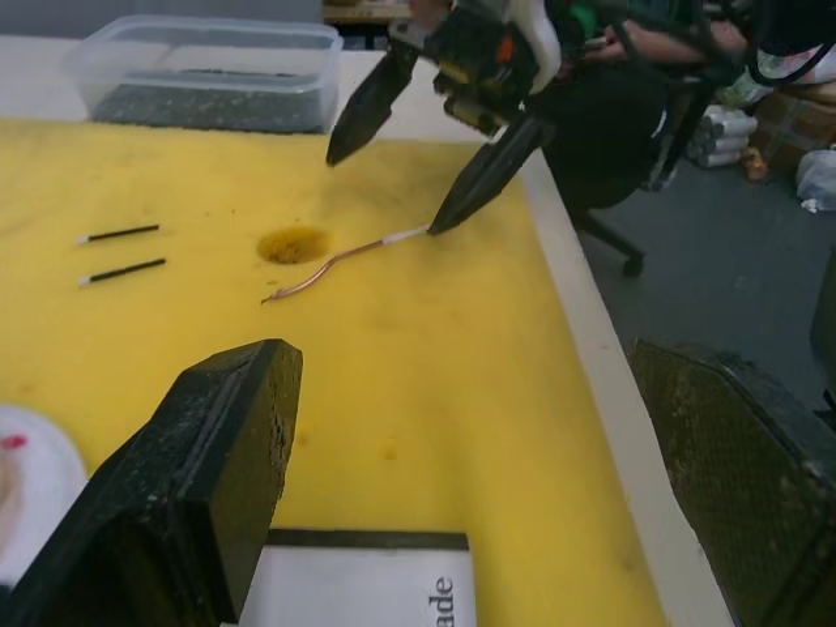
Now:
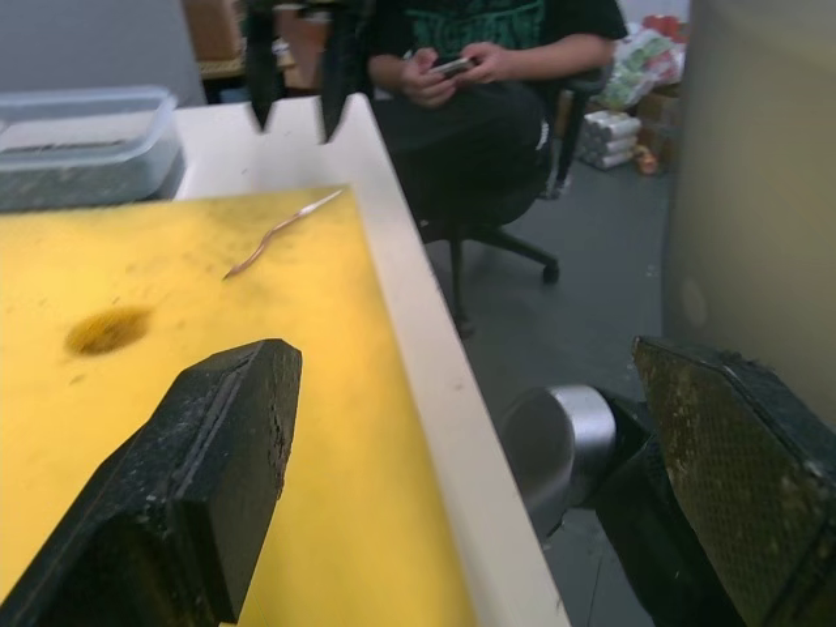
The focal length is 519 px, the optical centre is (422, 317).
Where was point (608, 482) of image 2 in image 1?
hidden
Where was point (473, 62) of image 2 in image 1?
[609, 41]
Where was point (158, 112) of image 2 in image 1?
[330, 52]
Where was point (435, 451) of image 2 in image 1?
[594, 401]
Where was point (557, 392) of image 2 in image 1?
hidden
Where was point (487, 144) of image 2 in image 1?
[603, 124]
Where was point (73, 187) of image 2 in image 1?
[251, 111]
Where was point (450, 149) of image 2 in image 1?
[563, 125]
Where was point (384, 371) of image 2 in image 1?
[547, 322]
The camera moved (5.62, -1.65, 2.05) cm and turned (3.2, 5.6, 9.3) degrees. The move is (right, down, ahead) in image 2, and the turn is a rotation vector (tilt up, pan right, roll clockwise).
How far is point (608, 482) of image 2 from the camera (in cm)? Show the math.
Same point in image 1: hidden, so can't triangulate
Depth ≈ 34.2 cm
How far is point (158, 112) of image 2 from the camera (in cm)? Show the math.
Same point in image 1: (330, 52)
Lens distortion: small
Corrected for the turn = (330, 52) rotated by (-3.2, -5.6, -9.3) degrees = (240, 103)
Disparity in x = 240 - 158 = 82 px
Pixels from centre = 240 - 422 = -182 px
Depth = (focal length * move right - pixels from centre * move ahead) / disparity = (519 * 5.62 - (-182) * 2.05) / 82 = (2916.78 - (-373.1)) / 82 = 3289.88 / 82 = 40.1 cm
